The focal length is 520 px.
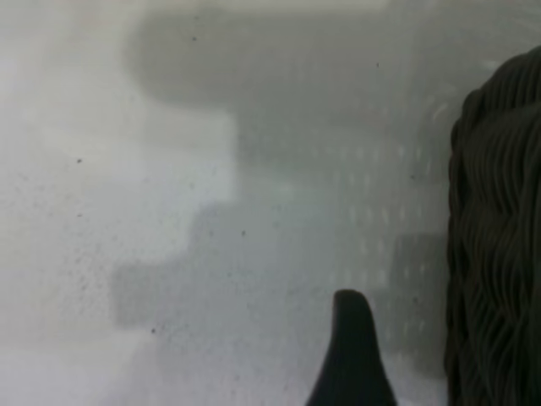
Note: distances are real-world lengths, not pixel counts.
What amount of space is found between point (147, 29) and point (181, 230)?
6.6 centimetres

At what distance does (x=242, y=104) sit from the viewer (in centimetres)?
17.2

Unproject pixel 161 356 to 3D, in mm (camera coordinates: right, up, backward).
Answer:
(-41, -52, -185)

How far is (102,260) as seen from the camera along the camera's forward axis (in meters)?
0.177

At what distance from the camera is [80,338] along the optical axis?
18.1 centimetres

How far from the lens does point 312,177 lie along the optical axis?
179 millimetres

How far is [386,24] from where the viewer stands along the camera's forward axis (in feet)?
0.565

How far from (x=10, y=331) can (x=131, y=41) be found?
0.106 meters

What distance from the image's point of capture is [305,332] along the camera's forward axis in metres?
0.188

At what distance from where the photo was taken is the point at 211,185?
17.6cm

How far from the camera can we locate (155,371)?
0.185 m

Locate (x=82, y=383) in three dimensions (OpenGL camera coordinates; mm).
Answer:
(-68, -61, -184)

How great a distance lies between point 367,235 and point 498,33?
0.081m

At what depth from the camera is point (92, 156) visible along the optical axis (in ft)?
0.558

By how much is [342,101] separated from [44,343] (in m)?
0.132

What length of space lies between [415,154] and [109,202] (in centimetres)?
10.6

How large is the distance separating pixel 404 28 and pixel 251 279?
100 mm

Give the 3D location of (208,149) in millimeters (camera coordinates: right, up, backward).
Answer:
(-23, 20, -174)
